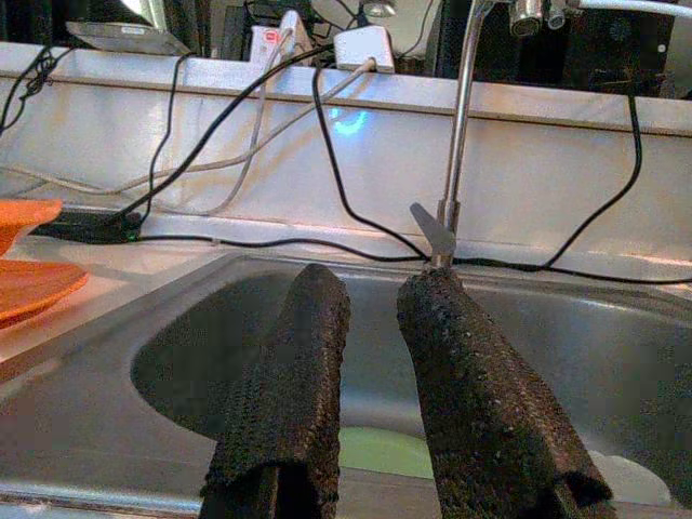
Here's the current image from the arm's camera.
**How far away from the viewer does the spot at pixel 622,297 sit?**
Approx. 0.486 m.

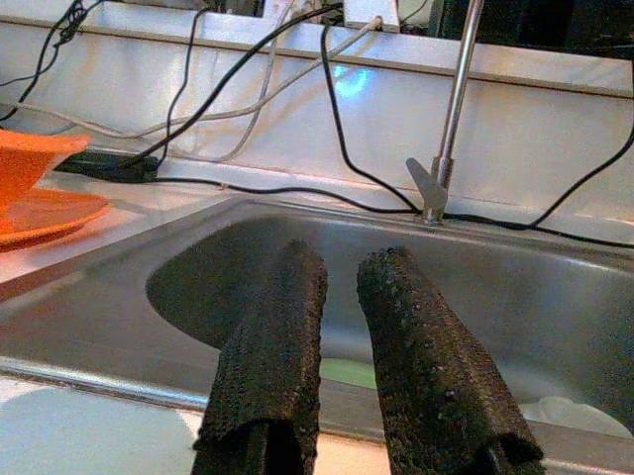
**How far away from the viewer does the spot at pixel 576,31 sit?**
Approx. 0.540 m.

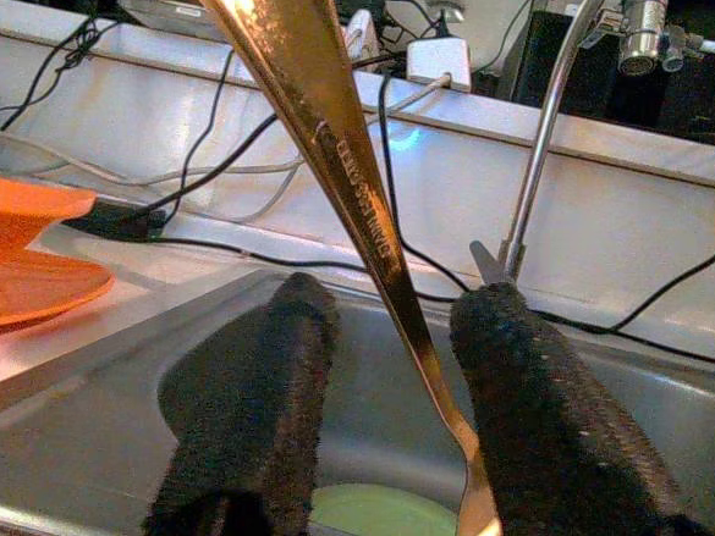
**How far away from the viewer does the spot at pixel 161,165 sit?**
Approx. 0.588 m.

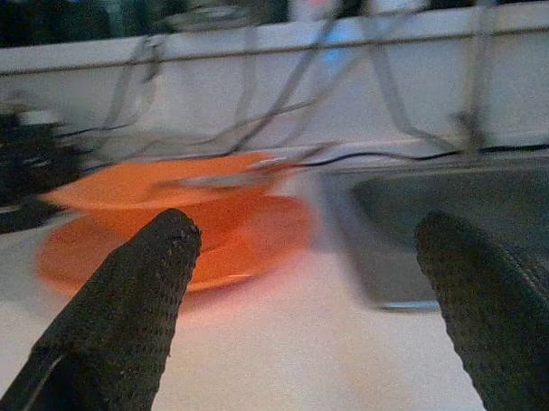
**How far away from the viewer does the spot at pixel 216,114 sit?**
Approx. 0.634 m.

